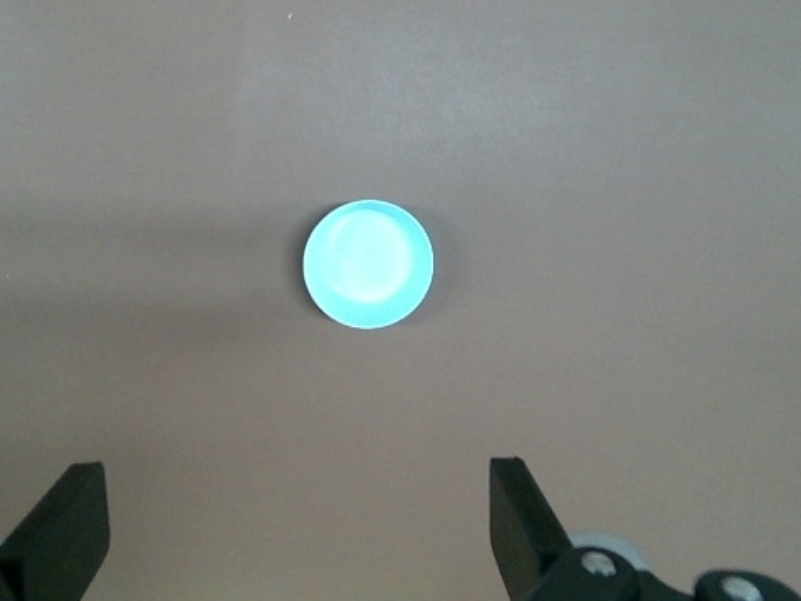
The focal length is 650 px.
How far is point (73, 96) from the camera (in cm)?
61.6
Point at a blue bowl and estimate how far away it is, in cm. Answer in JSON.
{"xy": [368, 257], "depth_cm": 62.4}
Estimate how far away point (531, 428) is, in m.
0.668
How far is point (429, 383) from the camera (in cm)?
66.0
